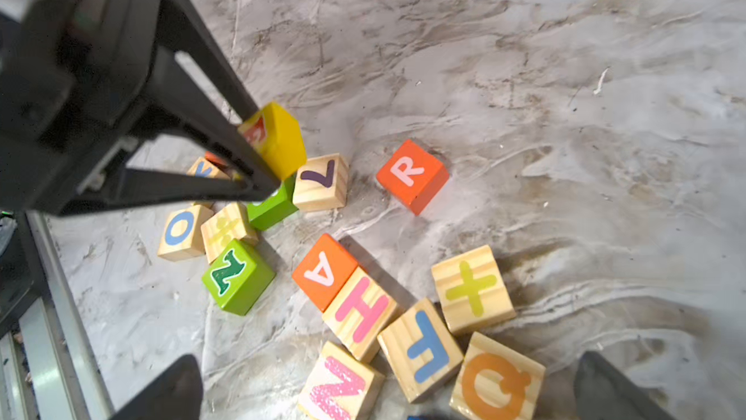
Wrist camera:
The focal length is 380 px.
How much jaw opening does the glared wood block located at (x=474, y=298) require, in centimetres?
2.9 centimetres
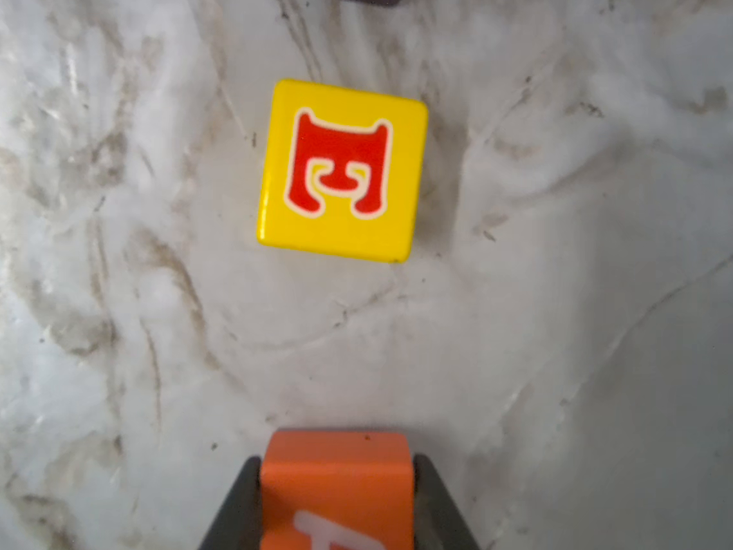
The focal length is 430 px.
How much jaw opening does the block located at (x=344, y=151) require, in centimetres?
2.8 centimetres
